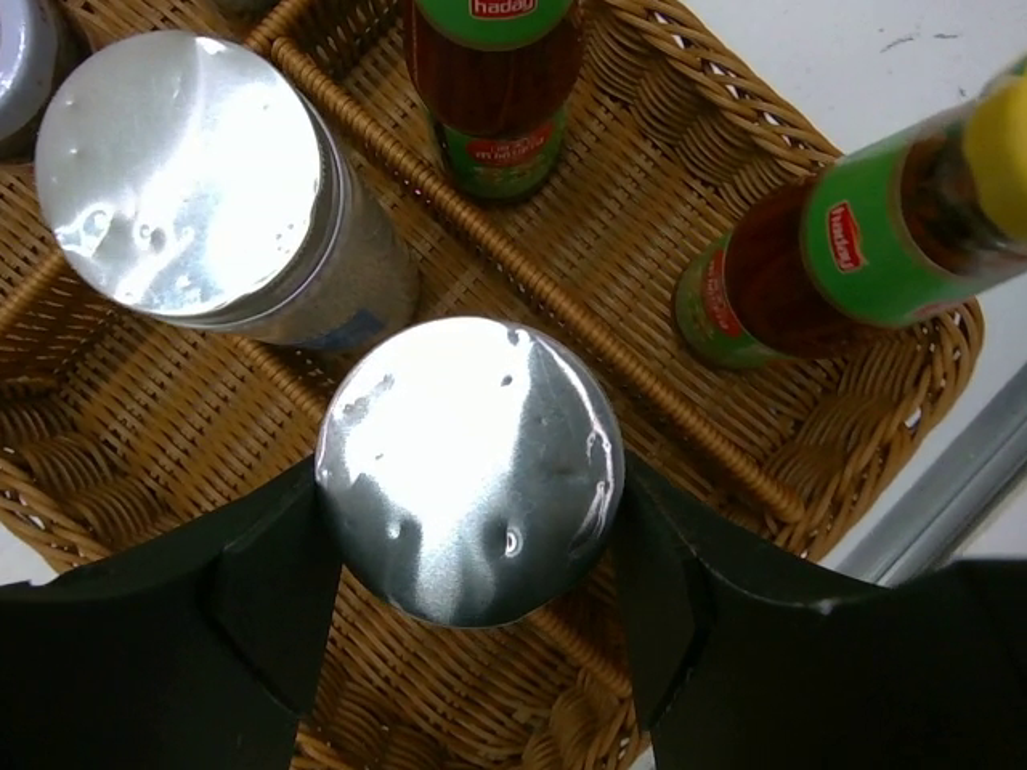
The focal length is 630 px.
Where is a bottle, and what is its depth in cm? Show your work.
Position in the image: (864, 249)
Edge pixels: (836, 163), (919, 321)
Span in pixels = √((919 - 836)² + (321 - 163)²) = 178 px
Real span ≈ 3.9 cm
Depth = focal length · real span / span in pixels = 630 · 3.9 / 178 = 13.8 cm
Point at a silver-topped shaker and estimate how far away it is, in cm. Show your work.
Position in the image: (472, 449)
Edge pixels: (396, 337), (544, 602)
Span in pixels = √((544 - 396)² + (602 - 337)²) = 304 px
Real span ≈ 5.4 cm
Depth = focal length · real span / span in pixels = 630 · 5.4 / 304 = 11.2 cm
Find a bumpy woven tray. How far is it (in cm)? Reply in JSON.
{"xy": [140, 424], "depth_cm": 27.4}
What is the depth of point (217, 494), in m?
0.27
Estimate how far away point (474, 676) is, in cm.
27.6
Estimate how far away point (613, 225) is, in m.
0.28
